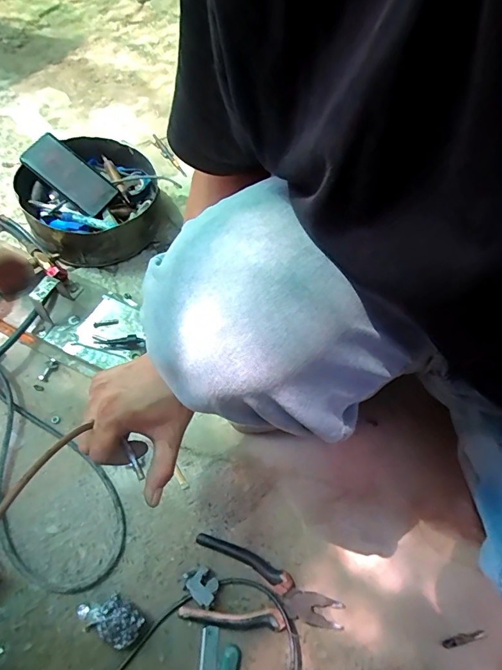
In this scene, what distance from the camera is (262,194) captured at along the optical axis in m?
0.272

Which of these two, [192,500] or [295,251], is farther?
[192,500]

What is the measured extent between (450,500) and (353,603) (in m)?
0.197

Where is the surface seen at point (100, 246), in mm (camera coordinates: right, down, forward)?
(-261, -155, 702)

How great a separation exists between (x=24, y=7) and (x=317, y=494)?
1522 millimetres

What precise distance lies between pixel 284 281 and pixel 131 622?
45.3 cm

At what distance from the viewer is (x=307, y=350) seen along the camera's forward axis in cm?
22.2

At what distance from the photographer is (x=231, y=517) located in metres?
0.562

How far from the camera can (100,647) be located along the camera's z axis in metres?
0.473

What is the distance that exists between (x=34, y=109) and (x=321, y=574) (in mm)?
1073

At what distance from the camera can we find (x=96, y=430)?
34.9cm

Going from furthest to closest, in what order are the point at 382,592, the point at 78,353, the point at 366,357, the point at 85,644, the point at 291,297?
1. the point at 78,353
2. the point at 382,592
3. the point at 85,644
4. the point at 366,357
5. the point at 291,297

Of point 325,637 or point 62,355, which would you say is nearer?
point 325,637

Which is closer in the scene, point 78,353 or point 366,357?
point 366,357

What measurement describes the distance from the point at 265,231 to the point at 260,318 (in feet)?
0.179

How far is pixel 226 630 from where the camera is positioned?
49.8cm

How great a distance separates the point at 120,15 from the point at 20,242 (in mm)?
914

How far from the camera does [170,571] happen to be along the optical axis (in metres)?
0.519

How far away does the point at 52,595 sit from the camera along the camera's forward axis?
0.488 metres

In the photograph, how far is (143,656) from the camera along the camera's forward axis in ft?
1.550

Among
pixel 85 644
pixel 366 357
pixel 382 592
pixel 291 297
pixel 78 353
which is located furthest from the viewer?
pixel 78 353

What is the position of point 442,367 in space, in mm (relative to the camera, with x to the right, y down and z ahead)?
(181, 30, 401)

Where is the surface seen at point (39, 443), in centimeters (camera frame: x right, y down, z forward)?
(-30.1, 15.4, 57.8)
